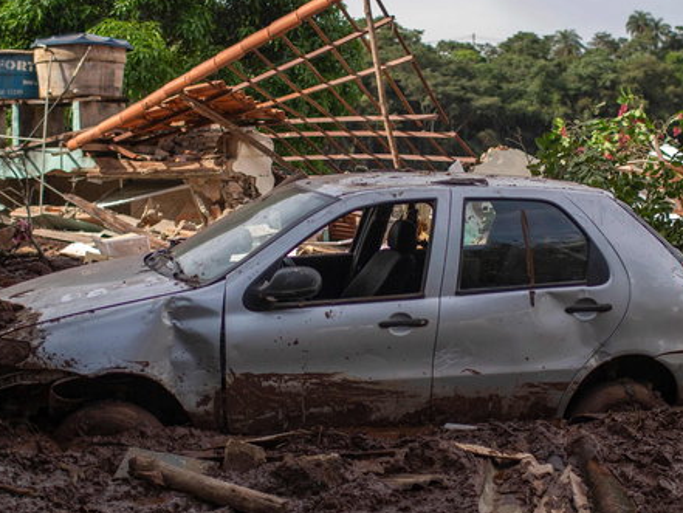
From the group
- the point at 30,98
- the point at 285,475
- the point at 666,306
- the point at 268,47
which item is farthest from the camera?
the point at 268,47

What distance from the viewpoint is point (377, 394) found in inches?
222

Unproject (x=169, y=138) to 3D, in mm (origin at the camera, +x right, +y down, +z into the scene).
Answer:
(-2666, -1835, 16377)

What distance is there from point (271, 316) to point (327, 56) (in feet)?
77.4

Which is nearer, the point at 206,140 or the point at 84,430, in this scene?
the point at 84,430

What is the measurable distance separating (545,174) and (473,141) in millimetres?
45665

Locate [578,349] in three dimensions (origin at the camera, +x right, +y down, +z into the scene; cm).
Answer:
(134, 53, 586)

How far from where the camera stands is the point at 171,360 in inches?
213

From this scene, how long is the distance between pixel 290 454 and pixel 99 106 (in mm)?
13029

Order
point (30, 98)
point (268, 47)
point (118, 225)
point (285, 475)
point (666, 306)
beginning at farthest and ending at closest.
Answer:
point (268, 47), point (30, 98), point (118, 225), point (666, 306), point (285, 475)

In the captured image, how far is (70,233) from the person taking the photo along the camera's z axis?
46.5 ft

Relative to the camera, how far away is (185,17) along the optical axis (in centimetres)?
2737

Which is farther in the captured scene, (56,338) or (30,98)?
(30,98)

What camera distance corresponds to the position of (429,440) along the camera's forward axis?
5.46 metres

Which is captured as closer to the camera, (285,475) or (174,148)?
(285,475)

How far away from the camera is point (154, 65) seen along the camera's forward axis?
25645 millimetres

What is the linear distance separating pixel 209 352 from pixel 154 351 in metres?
0.28

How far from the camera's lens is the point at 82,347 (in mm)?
5338

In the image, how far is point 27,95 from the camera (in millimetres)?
17807

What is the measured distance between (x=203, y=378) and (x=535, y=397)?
6.08 feet

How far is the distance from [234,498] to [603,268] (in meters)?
2.57

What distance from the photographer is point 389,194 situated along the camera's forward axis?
597 centimetres

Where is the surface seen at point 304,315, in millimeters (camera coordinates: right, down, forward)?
(-194, 310, 5542)
